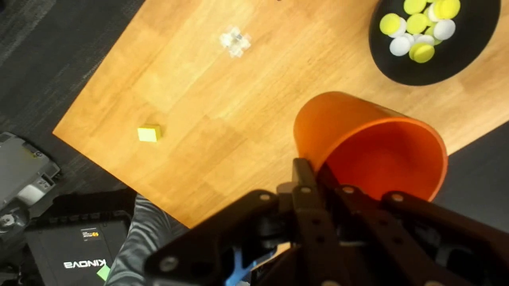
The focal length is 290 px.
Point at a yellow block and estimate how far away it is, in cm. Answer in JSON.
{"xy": [149, 133], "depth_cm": 57.2}
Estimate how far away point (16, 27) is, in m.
1.215
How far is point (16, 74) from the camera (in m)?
1.329
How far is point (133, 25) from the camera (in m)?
0.497
